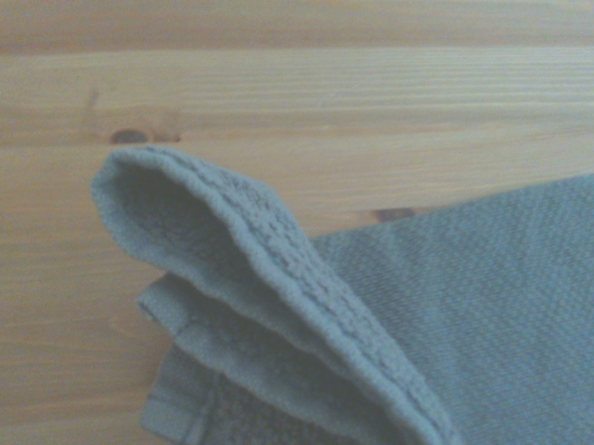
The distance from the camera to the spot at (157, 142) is 12.4 inches.
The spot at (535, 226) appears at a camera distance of 12.4 inches.
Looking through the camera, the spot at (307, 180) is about 12.7 inches away.
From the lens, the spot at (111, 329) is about 11.1 inches away.
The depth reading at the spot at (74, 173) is 11.9 inches.
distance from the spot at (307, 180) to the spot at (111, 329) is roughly 5.2 inches
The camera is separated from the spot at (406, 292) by 11.5 inches.
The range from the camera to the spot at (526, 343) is 11.4 inches.
